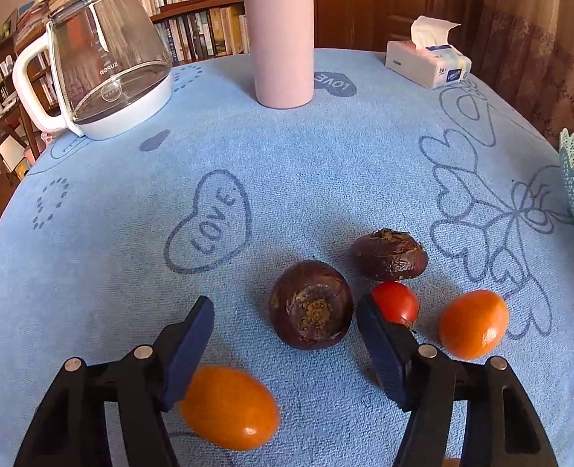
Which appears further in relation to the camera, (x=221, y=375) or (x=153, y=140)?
(x=153, y=140)

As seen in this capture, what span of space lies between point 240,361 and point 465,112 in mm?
351

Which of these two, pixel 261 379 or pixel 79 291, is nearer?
pixel 261 379

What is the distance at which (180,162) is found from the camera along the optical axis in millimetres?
200

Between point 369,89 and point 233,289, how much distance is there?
0.274m

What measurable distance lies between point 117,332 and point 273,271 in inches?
4.03

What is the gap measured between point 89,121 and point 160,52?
118 mm

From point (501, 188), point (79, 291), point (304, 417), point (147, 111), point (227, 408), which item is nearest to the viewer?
point (227, 408)

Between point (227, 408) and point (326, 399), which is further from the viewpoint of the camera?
point (326, 399)

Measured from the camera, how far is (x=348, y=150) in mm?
202

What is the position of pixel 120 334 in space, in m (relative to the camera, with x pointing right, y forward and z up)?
(-0.097, 0.123, -0.059)

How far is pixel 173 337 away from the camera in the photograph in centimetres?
8.0

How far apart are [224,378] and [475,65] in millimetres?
1153

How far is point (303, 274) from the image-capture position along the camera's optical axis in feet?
0.379

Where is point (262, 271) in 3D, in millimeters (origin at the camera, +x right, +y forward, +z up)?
(-14, 147, -22)

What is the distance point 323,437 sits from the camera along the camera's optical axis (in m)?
0.095

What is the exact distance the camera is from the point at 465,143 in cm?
21.0

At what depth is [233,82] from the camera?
286 mm

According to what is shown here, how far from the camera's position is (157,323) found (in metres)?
0.128

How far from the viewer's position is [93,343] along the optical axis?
118 mm

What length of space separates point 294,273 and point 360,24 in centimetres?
113.9

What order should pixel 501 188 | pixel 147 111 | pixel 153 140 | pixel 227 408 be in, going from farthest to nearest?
pixel 147 111, pixel 153 140, pixel 501 188, pixel 227 408

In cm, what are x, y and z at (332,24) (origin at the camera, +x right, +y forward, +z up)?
(18.8, 81.3, 85.5)
